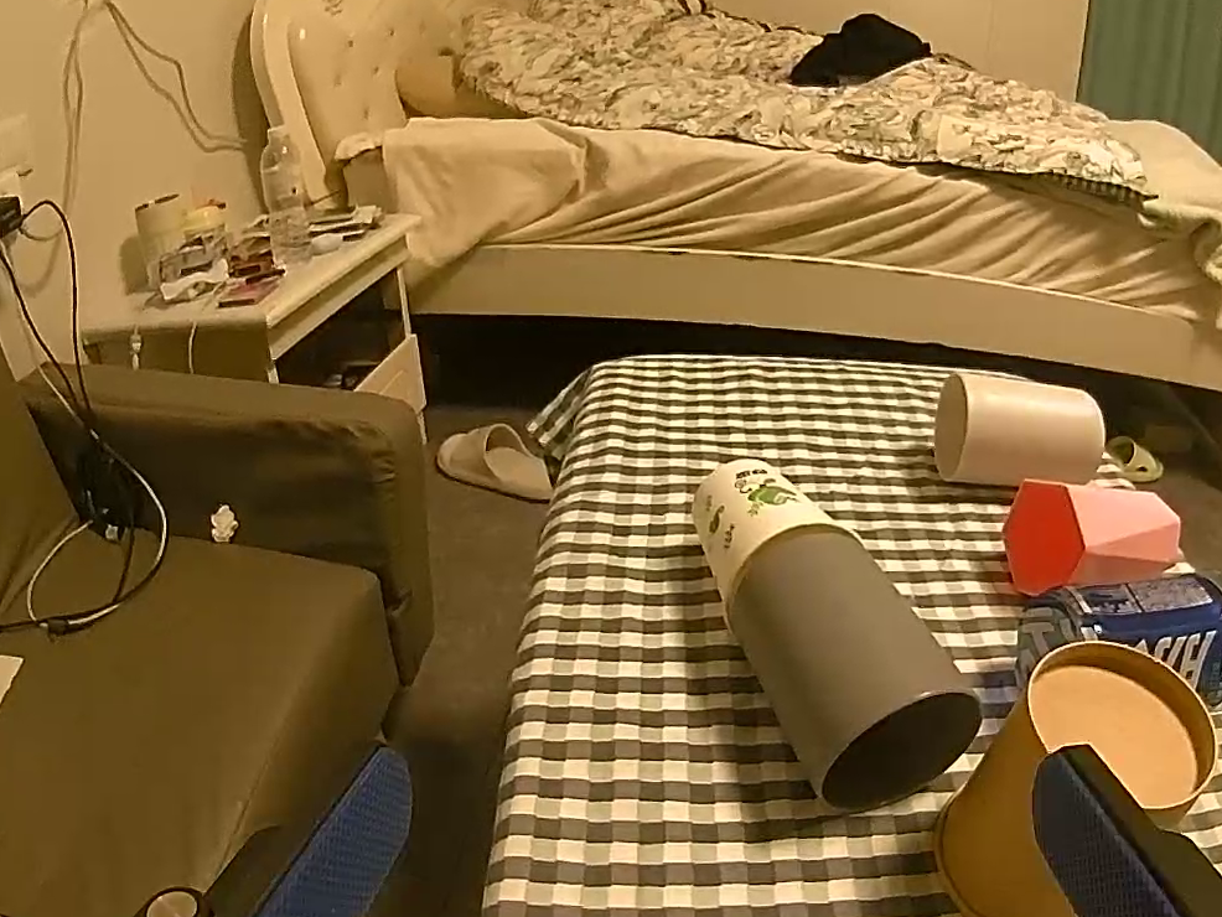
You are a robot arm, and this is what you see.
End to end, the gray cup located at [874, 710] spans about 12.1cm.
The Euclidean distance from the gray cup located at [874, 710] to the blue bottle located at [1184, 621] measures 15.8cm.
The estimated width of the gray cup located at [874, 710] is 6.5cm.
The depth at the blue bottle is 29.0cm.
From where the picture was taken, the brown paper cup located at [1108, 699] is about 23.7cm away.
From where the picture was taken, the gray cup located at [874, 710] is about 25.1cm away.
